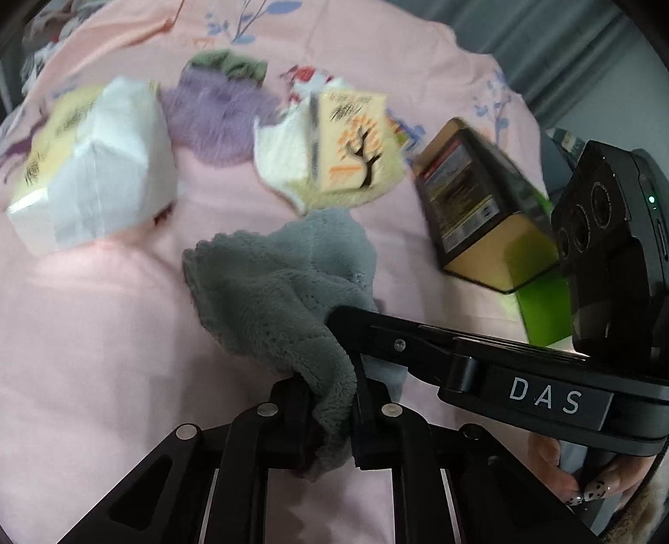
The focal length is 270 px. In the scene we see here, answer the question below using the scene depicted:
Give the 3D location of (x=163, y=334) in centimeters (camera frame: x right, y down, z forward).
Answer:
(-8.5, 3.0, 11.0)

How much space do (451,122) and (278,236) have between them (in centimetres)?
22.5

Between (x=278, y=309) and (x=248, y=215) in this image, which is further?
(x=248, y=215)

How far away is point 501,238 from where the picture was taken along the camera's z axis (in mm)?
180

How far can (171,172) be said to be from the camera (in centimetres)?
14.0

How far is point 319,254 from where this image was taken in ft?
0.472

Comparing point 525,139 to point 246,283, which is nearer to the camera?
point 246,283

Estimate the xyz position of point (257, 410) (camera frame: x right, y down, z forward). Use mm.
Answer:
(-24, 44, 75)

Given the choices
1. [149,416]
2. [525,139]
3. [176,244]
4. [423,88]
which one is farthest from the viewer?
[525,139]

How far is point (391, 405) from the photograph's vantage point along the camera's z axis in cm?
7.8

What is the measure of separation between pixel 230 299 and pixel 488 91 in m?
0.712

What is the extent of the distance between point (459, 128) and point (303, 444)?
282mm

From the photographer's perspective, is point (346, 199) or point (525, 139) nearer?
point (346, 199)

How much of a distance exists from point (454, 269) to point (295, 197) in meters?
0.146

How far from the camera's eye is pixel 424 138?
1.244ft

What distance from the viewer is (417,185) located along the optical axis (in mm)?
276

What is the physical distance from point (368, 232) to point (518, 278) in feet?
0.563

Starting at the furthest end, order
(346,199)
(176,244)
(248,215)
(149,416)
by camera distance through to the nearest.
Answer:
(346,199)
(248,215)
(176,244)
(149,416)

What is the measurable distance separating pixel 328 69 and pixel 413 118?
177 mm

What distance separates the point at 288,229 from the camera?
14.7 cm

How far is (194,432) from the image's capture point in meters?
0.062

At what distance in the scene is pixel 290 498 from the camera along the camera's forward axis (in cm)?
9.3

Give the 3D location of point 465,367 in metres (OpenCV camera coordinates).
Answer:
(0.034, 0.024, 0.060)
